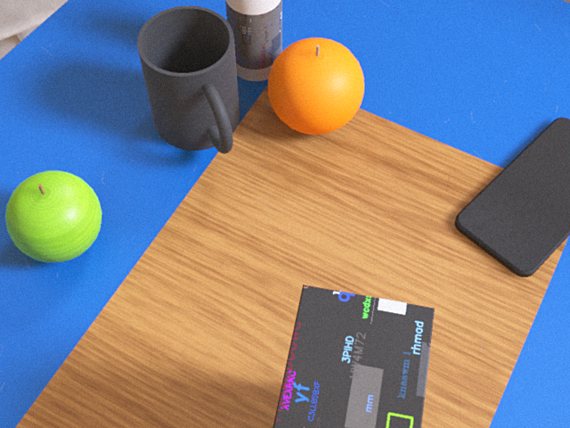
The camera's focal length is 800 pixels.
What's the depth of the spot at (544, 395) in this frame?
around 0.546 metres

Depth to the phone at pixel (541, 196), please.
around 0.621 metres

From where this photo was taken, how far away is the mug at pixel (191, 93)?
around 0.595 metres

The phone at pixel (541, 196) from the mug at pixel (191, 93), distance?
around 0.281 metres

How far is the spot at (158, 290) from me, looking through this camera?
around 0.588 metres

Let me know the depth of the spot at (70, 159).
around 0.651 metres

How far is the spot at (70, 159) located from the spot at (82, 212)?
around 0.103 metres

